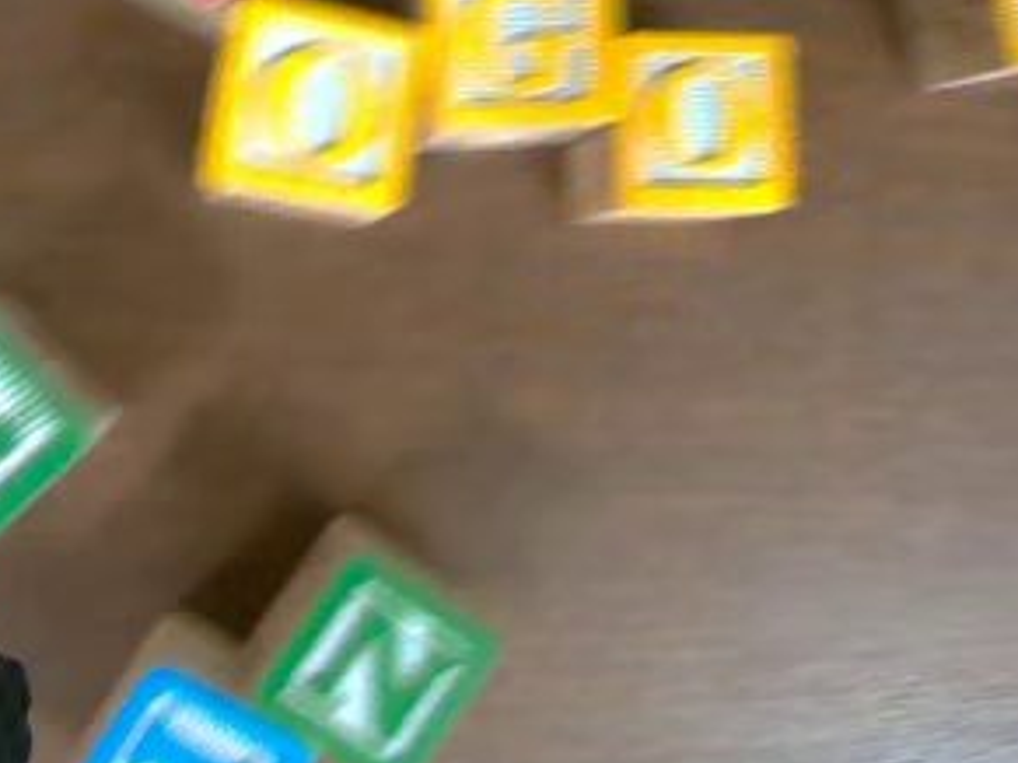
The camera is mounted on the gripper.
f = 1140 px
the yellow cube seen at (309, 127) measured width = 0.032 metres
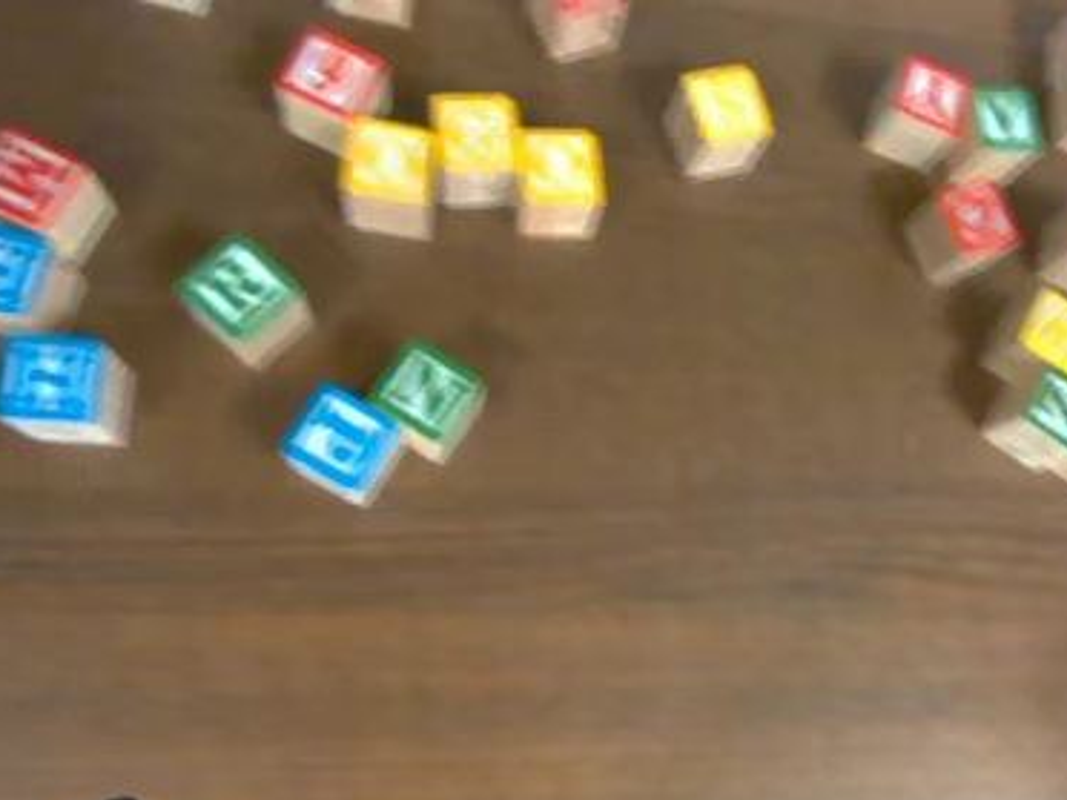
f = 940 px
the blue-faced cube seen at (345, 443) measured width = 0.035 metres
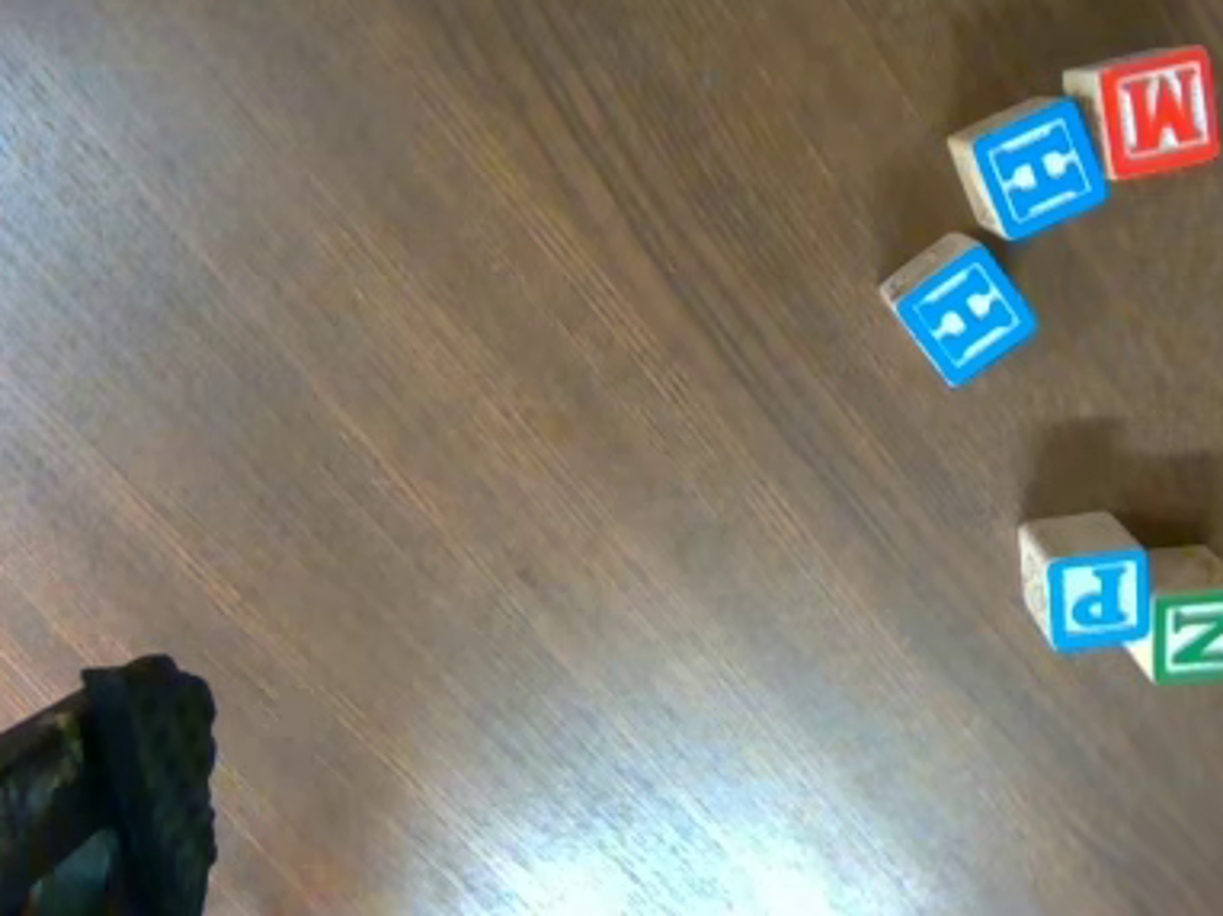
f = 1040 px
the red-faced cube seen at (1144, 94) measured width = 0.033 metres
